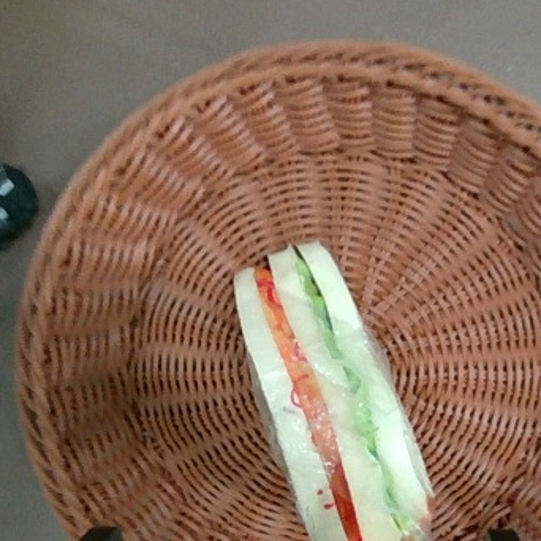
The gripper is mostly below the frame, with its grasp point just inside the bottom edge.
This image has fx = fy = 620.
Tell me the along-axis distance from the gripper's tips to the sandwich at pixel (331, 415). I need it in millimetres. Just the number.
74
